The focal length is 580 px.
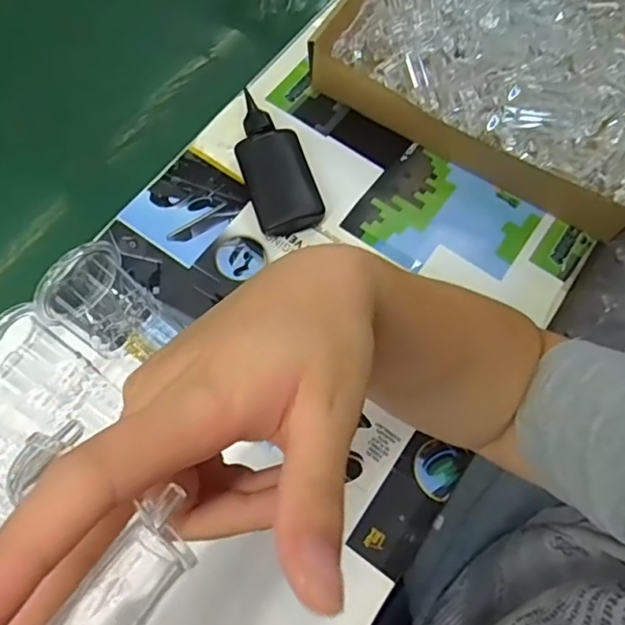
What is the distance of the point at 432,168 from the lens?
0.51 m

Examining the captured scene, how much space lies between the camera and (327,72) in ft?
1.63

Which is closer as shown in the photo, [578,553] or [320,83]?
[578,553]

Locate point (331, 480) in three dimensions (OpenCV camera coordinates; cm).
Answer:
(0.5, 4.4, 15.5)

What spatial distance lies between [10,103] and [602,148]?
0.59 m

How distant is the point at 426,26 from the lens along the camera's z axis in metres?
0.49

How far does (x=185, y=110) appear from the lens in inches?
25.97

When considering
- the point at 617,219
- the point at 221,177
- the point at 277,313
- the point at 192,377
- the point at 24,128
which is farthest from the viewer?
the point at 24,128

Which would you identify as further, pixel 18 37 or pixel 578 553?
pixel 18 37

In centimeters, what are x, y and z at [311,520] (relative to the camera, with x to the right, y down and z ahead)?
(0.0, 5.0, 14.3)

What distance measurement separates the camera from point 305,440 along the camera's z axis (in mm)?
158

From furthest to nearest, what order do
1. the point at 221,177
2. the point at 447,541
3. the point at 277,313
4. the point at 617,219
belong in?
1. the point at 447,541
2. the point at 221,177
3. the point at 617,219
4. the point at 277,313

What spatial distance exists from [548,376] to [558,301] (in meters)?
0.15

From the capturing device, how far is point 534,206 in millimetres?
491

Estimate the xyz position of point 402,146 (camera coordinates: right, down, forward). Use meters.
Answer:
(0.082, -0.152, 0.516)

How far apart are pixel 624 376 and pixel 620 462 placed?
0.155 ft

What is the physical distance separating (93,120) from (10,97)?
8.5cm

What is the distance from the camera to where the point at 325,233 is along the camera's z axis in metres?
0.48

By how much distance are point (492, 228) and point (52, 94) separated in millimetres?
487

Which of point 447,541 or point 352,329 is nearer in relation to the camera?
point 352,329

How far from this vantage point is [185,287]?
46.1cm

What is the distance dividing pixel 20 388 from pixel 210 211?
0.20 metres

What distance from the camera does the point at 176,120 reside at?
2.179 feet
